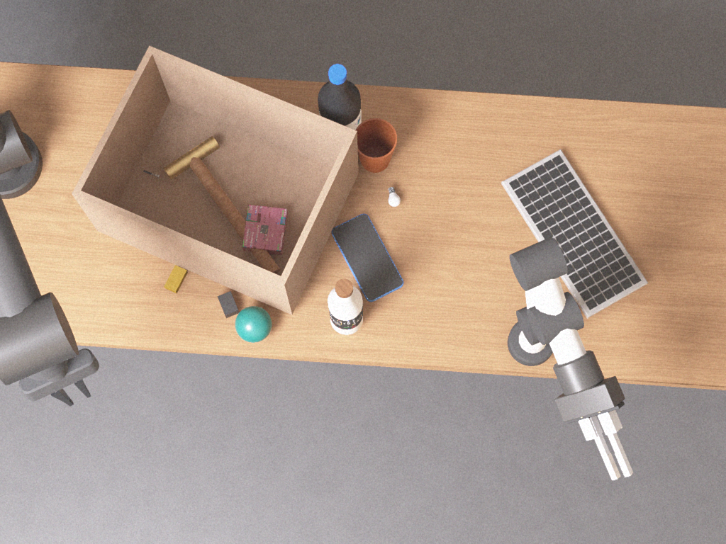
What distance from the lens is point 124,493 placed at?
122.45 inches

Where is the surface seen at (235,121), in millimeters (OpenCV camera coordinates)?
(-239, -282, 2496)

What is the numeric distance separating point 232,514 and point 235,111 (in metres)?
1.081

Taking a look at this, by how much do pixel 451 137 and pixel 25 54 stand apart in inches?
54.46

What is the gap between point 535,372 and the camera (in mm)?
2409

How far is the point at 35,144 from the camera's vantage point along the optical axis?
99.67 inches

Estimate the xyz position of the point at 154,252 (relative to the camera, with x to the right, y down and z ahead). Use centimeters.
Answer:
(-38.4, -3.6, 244.5)

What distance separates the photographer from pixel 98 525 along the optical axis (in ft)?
10.143

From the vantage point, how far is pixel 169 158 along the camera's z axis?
2.519 meters

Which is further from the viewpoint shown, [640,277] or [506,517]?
[506,517]

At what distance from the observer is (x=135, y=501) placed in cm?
310.5

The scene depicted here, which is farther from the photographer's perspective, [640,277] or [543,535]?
[543,535]

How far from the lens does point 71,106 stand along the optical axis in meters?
2.551

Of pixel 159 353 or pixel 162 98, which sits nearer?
pixel 162 98

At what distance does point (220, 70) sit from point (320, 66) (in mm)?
253

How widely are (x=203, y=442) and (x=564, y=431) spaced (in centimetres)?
85.2

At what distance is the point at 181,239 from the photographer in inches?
88.60
